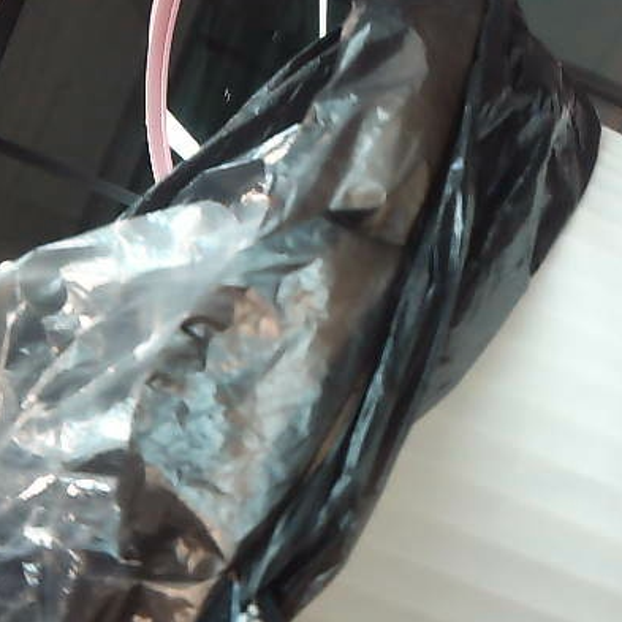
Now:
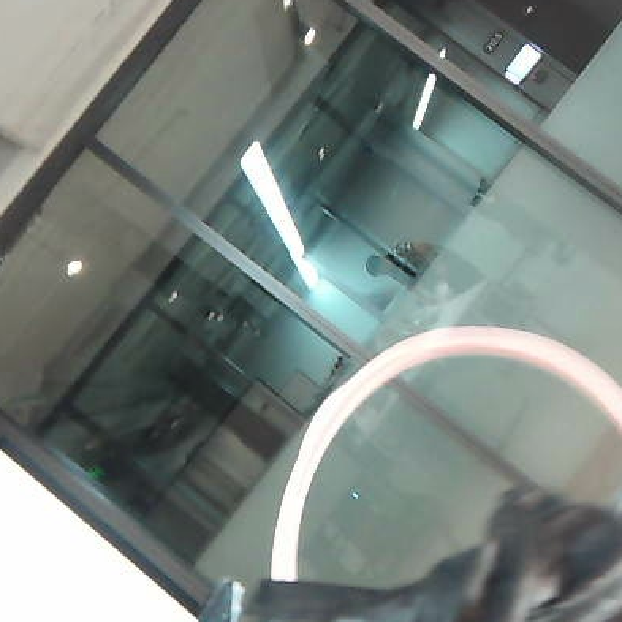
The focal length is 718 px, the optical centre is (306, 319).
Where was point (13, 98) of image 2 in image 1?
out of view
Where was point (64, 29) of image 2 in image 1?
out of view
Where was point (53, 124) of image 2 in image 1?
out of view
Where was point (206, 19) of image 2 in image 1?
out of view
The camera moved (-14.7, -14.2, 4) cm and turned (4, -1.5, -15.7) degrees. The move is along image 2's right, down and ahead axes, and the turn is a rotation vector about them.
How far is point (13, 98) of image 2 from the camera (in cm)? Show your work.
Match in image 1: out of view, so can't triangulate
Depth ≈ 248.1 cm
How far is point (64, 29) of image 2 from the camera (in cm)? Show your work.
Match in image 1: out of view, so can't triangulate
Depth ≈ 246.6 cm
